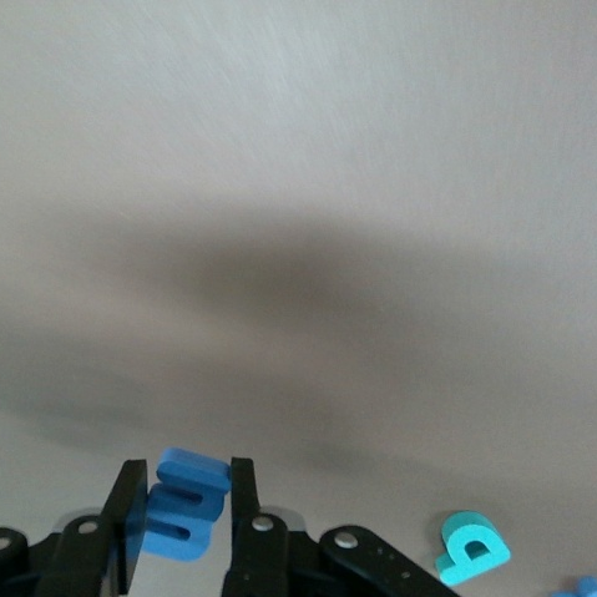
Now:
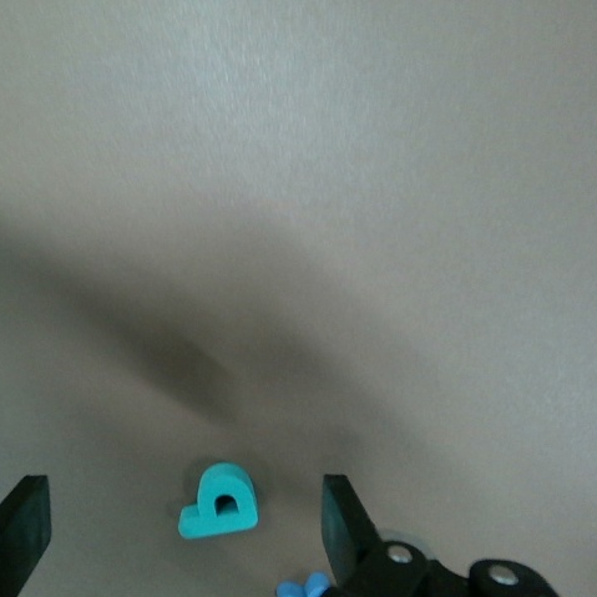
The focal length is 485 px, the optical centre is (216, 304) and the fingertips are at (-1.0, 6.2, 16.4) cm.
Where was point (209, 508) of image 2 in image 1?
[462, 555]
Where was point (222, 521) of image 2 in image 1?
[478, 563]
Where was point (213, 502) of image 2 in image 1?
[464, 550]
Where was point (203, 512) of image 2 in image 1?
[458, 560]
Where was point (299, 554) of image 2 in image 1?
[559, 568]
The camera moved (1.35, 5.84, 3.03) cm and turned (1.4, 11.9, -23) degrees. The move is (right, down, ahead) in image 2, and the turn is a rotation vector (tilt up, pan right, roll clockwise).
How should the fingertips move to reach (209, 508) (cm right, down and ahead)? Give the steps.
Match in image 1: (462, 555)
Lens distortion: small
Corrected for the turn = (462, 555) rotated by (-1.4, -11.9, 23) degrees = (240, 609)
Parallax in y = 609 − 508 = 101 px
Pixels from centre = 609 − 304 = 305 px
Depth = (focal length × move down − pixels from centre × move ahead) ÷ parallax = (485 × 5.84 − 305 × 3.03) ÷ 101 = (2832.4 − 924.15) ÷ 101 = 1908.25 ÷ 101 = 18.9 cm
Right of the camera = (x − centre x) × depth ÷ focal length = (209 − 216) × 18.9 ÷ 485 = -0.3 cm
Down from the camera = (y − centre y) × depth ÷ focal length = (508 − 304) × 18.9 ÷ 485 = 7.9 cm
Offset = (right, down, depth) − fingertips = (-0.3, 7.9, 18.9) − (-1.0, 6.2, 16.4) = (0.7, 1.7, 2.5) cm
Would the fingertips close on that exact spot? no
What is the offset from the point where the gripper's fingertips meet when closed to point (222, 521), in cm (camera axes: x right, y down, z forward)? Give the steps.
Match in image 1: (478, 563)
Lens distortion: small
Corrected for the turn = (478, 563) rotated by (-1.4, -11.9, 23) degrees = (250, 620)
Parallax in y = 620 − 521 = 99 px
Pixels from centre = 620 − 304 = 316 px
Depth = (focal length × move down − pixels from centre × move ahead) ÷ parallax = (485 × 5.84 − 316 × 3.03) ÷ 99 = (2832.4 − 957.48) ÷ 99 = 1874.92 ÷ 99 = 18.9 cm
Right of the camera = (x − centre x) × depth ÷ focal length = (222 − 216) × 18.9 ÷ 485 = 0.2 cm
Down from the camera = (y − centre y) × depth ÷ focal length = (521 − 304) × 18.9 ÷ 485 = 8.5 cm
Offset = (right, down, depth) − fingertips = (0.2, 8.5, 18.9) − (-1.0, 6.2, 16.4) = (1.2, 2.3, 2.5) cm
Would the fingertips close on that exact spot? no
